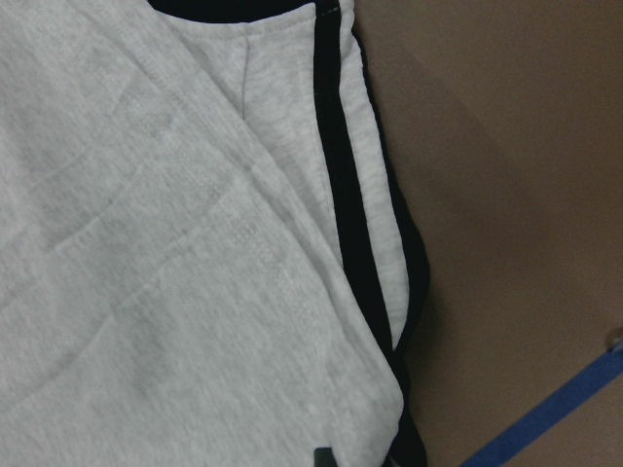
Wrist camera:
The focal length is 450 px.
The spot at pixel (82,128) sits 214 millimeters from the camera.
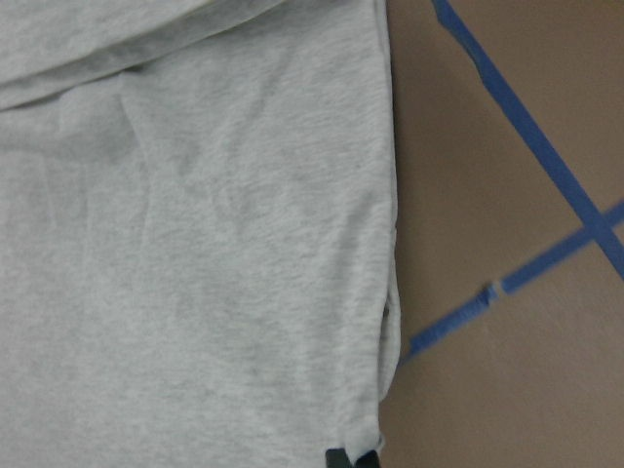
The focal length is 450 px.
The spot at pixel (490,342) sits 235 millimeters from the camera.
